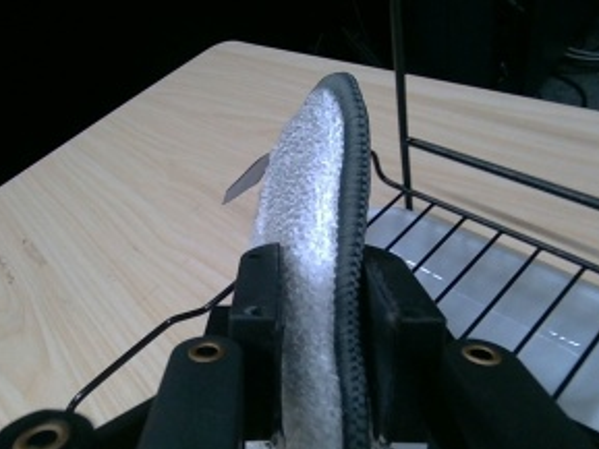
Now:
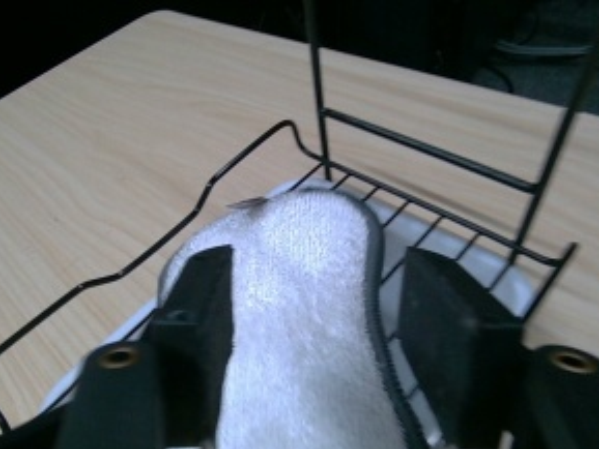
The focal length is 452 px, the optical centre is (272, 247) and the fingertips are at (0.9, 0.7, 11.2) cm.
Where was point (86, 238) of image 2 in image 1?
[164, 267]
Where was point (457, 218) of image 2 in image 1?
[556, 250]
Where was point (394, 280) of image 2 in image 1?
[491, 318]
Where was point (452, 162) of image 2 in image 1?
[553, 192]
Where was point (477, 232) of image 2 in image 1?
[582, 266]
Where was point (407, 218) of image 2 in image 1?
[501, 250]
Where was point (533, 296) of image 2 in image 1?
out of view
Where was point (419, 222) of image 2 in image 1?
[515, 255]
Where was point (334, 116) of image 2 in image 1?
[418, 145]
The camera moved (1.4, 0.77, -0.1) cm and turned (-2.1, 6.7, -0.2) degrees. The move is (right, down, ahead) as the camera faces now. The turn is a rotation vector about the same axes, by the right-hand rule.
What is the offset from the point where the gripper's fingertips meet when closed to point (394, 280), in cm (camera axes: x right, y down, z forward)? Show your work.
In image 1: (491, 318)
Lens distortion: small
Corrected for the turn = (491, 318) rotated by (2.1, -6.7, 0.2) degrees = (428, 299)
Disparity in x = 428 - 394 = 34 px
Pixels from centre = 428 - 272 = 156 px
Depth = (focal length * move right - pixels from centre * move ahead) / disparity = (452 * 1.4 - 156 * (-0.1)) / 34 = (632.8 - (-15.6)) / 34 = 648.4 / 34 = 19.1 cm
Right of the camera = (x - centre x) * depth / focal length = (394 - 272) * 19.1 / 452 = 5.2 cm
Down from the camera = (y - centre y) * depth / focal length = (280 - 247) * 19.1 / 452 = 1.4 cm
From the fingertips = (right, down, depth) - fingertips = (5.2, 1.4, 19.1) - (0.9, 0.7, 11.2) = (4.3, 0.7, 7.9) cm
Is that point where the fingertips would close? no
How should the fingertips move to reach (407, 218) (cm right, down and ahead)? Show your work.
In image 1: (501, 250)
Lens distortion: small
Corrected for the turn = (501, 250) rotated by (2.1, -6.7, 0.2) degrees = (438, 234)
Disparity in x = 438 - 407 = 31 px
Pixels from centre = 438 - 272 = 166 px
Depth = (focal length * move right - pixels from centre * move ahead) / disparity = (452 * 1.4 - 166 * (-0.1)) / 31 = (632.8 - (-16.6)) / 31 = 649.4 / 31 = 20.9 cm
Right of the camera = (x - centre x) * depth / focal length = (407 - 272) * 20.9 / 452 = 6.2 cm
Down from the camera = (y - centre y) * depth / focal length = (218 - 247) * 20.9 / 452 = -1.3 cm
From the fingertips = (right, down, depth) - fingertips = (6.2, -1.3, 20.9) - (0.9, 0.7, 11.2) = (5.3, -2.0, 9.7) cm
Is that point where the fingertips would close? no
